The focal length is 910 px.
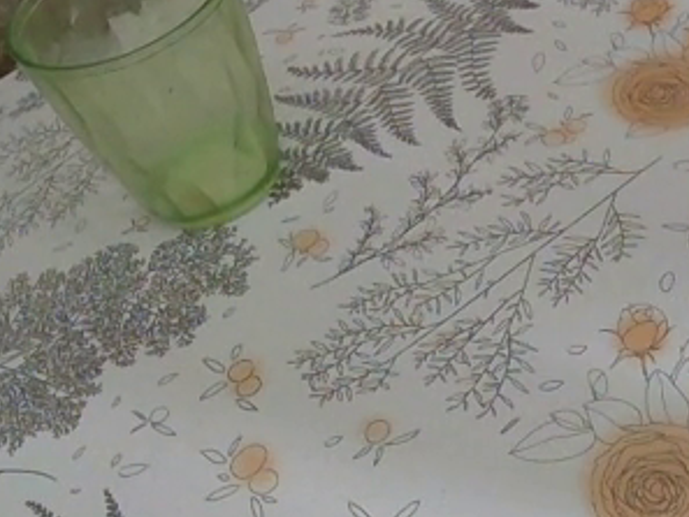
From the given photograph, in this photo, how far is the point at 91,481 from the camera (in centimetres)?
30.9

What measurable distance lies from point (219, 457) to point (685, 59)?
24.3 cm

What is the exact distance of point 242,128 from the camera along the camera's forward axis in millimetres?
350

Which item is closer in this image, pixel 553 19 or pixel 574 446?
pixel 574 446

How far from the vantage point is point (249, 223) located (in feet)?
1.217

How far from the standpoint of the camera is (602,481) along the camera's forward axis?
0.838 ft

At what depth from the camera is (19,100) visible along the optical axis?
0.481 metres

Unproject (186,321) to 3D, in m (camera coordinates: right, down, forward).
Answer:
(-0.058, 0.024, 0.345)

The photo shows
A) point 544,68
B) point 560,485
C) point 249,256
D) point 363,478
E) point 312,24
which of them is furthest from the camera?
point 312,24

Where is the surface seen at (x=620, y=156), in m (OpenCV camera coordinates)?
(0.106, -0.039, 0.338)

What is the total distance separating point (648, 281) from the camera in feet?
0.973

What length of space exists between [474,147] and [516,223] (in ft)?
0.157

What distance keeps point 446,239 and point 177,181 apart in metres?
0.105

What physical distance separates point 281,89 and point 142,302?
12.7cm

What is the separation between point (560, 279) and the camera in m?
0.308

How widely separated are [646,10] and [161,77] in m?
0.215

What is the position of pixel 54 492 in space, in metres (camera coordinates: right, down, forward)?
(-0.097, 0.079, 0.311)

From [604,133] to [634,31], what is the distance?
6.5 centimetres

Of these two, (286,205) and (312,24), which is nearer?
(286,205)

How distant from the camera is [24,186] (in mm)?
430

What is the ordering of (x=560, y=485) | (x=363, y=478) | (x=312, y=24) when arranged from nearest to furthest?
(x=560, y=485) → (x=363, y=478) → (x=312, y=24)

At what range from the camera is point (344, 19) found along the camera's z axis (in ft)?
1.476

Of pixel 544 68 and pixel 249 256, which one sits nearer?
pixel 249 256
